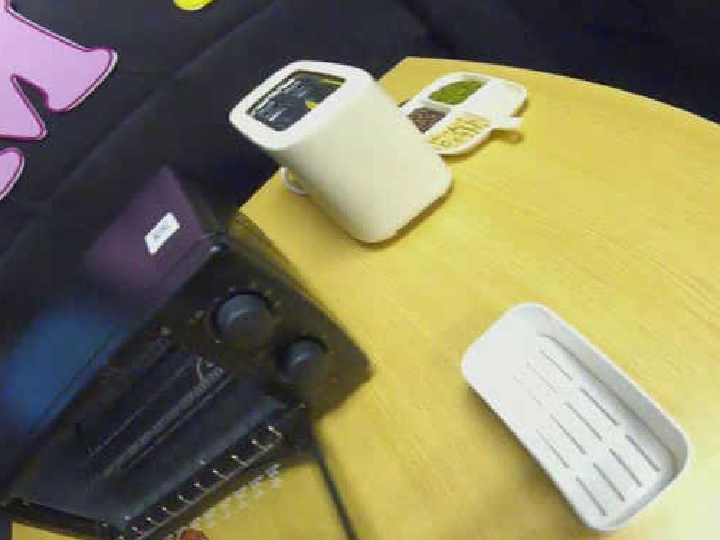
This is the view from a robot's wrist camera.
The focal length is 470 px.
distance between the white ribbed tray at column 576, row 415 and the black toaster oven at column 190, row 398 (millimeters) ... 337
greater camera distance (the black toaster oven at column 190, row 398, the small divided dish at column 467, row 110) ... small divided dish
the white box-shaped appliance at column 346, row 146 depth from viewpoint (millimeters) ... 387
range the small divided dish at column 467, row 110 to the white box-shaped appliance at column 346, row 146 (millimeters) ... 216
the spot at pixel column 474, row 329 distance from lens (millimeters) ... 360
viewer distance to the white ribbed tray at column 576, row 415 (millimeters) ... 261
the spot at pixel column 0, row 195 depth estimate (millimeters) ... 608
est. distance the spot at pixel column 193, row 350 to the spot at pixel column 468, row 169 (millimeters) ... 350
